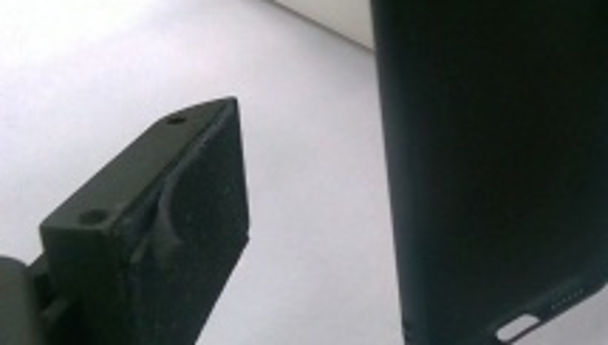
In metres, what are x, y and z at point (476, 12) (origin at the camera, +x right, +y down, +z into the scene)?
(0.037, -0.035, 0.127)

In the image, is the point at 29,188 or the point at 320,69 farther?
the point at 320,69

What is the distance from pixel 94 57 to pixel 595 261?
0.25m

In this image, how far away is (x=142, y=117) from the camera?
28.9 centimetres

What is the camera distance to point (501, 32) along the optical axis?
0.431 feet

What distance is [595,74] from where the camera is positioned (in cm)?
14.6

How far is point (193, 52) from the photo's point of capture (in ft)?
1.07

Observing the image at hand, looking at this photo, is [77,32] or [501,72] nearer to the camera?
[501,72]

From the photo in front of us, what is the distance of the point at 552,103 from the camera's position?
0.478 ft

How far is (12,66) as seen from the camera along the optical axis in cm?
30.7

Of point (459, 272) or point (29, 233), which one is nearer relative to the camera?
point (459, 272)

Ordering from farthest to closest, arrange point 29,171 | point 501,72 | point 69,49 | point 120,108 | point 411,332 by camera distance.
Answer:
point 69,49, point 120,108, point 29,171, point 411,332, point 501,72

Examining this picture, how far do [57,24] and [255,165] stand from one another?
142 mm

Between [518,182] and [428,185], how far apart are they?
29 millimetres

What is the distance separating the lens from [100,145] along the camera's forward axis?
10.83 inches

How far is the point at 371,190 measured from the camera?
267 millimetres

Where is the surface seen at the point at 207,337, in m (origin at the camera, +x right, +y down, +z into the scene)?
(-0.030, 0.054, 0.216)

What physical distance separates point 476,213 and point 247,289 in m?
0.10

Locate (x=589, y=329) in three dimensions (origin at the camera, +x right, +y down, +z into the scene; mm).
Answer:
(109, 61, 224)

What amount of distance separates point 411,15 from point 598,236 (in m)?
0.10

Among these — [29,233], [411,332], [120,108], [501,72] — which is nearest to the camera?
[501,72]

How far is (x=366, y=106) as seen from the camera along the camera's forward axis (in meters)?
0.31

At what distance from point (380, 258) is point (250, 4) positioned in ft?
0.63
